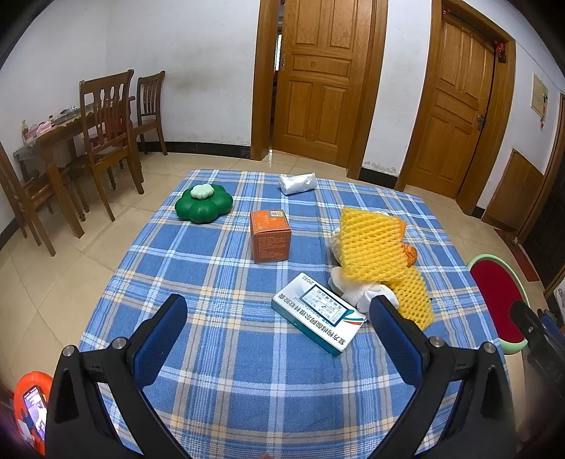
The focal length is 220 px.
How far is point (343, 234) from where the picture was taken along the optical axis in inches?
8.77

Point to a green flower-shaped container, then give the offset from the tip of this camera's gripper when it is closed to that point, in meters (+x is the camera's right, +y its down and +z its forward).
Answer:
(203,203), offset (-0.118, -0.081, 0.188)

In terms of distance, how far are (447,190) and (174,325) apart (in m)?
2.55

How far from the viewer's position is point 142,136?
1.92 m

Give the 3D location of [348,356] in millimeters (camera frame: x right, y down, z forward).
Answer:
(68, 123, 184)

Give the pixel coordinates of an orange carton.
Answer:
[270, 236]

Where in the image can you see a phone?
[31,409]

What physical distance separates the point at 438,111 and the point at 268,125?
1.64 m

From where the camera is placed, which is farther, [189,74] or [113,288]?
[189,74]

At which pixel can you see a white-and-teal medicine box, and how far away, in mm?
[318, 312], 203 mm

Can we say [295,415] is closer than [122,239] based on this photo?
Yes

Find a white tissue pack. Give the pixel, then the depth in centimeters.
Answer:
(297, 182), 40.1 centimeters

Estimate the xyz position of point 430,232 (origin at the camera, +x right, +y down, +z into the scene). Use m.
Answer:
(0.298, -0.003, 0.356)

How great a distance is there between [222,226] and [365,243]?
0.21m

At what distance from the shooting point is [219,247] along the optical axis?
0.945 feet

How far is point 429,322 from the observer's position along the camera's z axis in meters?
0.20

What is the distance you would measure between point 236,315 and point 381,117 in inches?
69.00

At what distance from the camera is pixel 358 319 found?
19.7cm

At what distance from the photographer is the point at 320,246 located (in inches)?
11.95

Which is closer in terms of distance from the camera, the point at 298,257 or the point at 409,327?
the point at 409,327

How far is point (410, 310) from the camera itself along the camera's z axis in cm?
19.8

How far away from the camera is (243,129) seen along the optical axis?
175.8 cm

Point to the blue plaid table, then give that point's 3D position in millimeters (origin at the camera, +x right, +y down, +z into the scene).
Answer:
(218, 282), at (-73, 58, 245)
